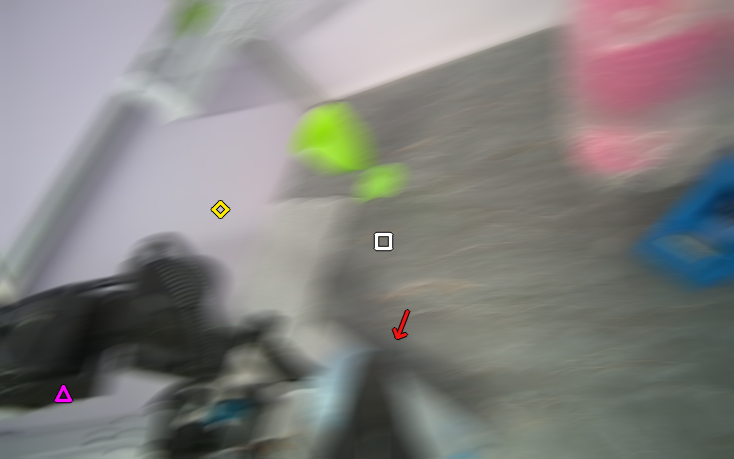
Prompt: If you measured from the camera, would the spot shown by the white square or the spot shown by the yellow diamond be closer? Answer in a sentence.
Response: Looking at the spot shown by the white square and the spot shown by the yellow diamond, the camera sits closer to the spot shown by the white square.

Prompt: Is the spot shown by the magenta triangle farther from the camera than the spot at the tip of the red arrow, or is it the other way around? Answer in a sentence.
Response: Seen from the camera, of the spot shown by the magenta triangle and the spot at the tip of the red arrow the further one is the spot at the tip of the red arrow.

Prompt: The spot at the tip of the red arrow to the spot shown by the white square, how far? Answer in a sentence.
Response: From the spot at the tip of the red arrow to the spot shown by the white square it is 0.149 m.

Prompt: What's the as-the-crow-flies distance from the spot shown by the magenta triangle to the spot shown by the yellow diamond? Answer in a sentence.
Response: Going straight from the spot shown by the magenta triangle to the spot shown by the yellow diamond covers 0.533 m.

